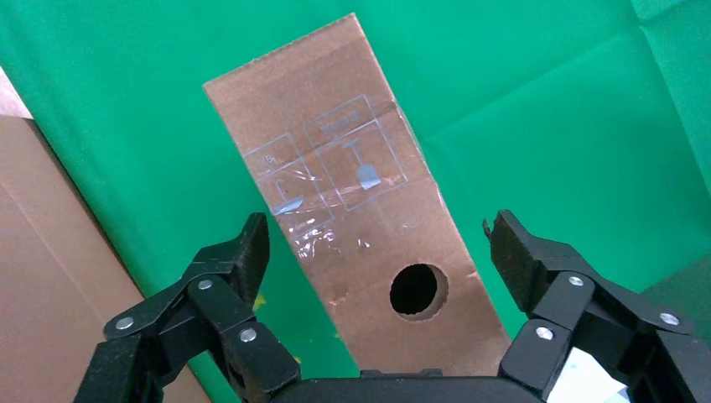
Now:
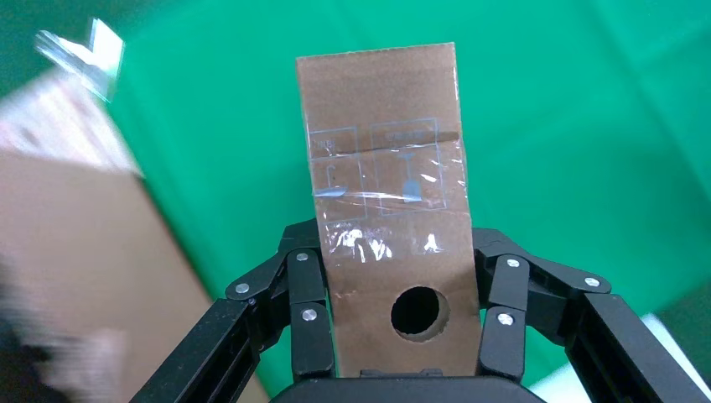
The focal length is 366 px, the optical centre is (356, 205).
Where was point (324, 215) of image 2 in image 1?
moved
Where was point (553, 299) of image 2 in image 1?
on the gripper
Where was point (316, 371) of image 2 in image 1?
on the gripper
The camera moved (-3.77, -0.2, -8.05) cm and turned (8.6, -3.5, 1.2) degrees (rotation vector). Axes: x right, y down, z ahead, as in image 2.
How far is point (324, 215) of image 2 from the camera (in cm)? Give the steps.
Match in image 1: it moved, so can't triangulate
Depth by eye ≈ 12.2 cm
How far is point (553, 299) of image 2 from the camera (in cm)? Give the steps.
Match in image 1: it moves with the camera, so can't triangulate
Depth by eye ≈ 10.9 cm
